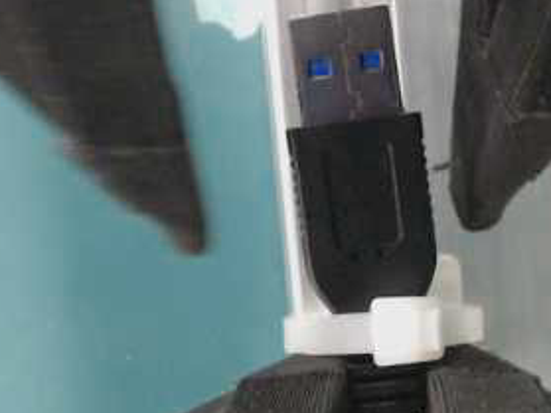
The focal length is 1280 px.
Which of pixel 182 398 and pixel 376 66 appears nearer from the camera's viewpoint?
pixel 376 66

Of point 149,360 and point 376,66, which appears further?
point 149,360

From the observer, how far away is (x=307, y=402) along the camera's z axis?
0.383 ft

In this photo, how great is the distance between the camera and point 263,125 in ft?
0.718

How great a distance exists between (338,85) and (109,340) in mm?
84

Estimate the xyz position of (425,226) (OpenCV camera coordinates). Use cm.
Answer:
(1.7, 0.2, 14.9)

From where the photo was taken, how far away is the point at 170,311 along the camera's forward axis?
0.714ft

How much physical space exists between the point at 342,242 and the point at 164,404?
7.8cm

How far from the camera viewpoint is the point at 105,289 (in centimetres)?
21.8

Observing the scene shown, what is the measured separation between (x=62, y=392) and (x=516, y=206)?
0.268 ft

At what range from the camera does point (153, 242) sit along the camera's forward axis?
8.58 inches

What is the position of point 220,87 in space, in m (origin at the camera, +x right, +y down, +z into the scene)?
(-0.009, -0.020, 0.219)

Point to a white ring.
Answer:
(382,329)

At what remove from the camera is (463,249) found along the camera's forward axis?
7.78 inches

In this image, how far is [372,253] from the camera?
0.490ft

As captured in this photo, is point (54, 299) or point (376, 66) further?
point (54, 299)

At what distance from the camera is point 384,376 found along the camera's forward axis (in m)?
0.150
